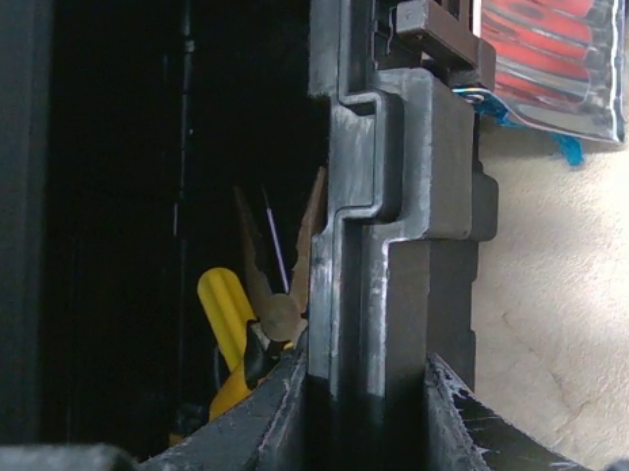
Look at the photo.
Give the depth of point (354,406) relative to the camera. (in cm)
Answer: 11.0
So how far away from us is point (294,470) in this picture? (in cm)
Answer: 8.8
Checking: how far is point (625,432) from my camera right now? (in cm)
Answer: 18.0
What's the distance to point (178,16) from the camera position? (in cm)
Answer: 27.4
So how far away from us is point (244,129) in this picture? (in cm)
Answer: 26.8
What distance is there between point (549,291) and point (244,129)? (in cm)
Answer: 15.0
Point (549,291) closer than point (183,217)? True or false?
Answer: true
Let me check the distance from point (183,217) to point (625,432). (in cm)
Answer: 19.5
